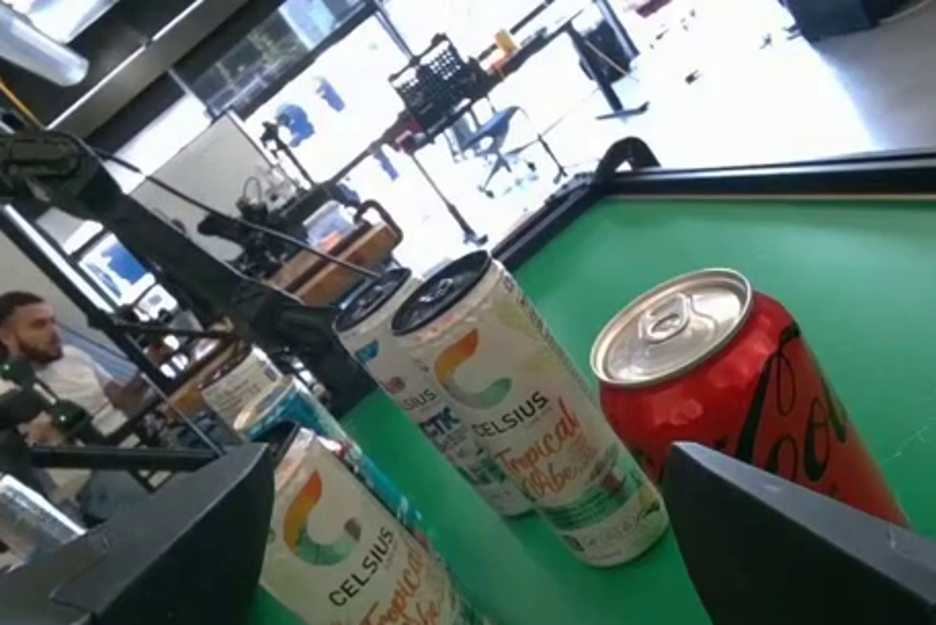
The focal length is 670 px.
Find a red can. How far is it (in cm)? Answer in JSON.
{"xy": [701, 357], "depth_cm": 19.6}
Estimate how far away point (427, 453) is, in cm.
56.0
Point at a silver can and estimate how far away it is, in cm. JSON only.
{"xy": [470, 326], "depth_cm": 27.9}
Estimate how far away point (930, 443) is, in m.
0.273
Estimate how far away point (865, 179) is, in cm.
43.0
